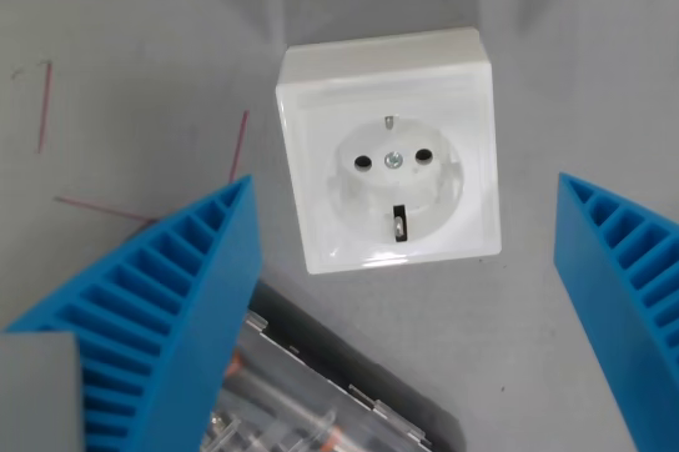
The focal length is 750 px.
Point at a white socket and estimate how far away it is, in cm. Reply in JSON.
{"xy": [387, 117], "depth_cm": 21.5}
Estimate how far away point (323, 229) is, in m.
0.224
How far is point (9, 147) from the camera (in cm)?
26.5
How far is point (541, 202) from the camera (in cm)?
27.9
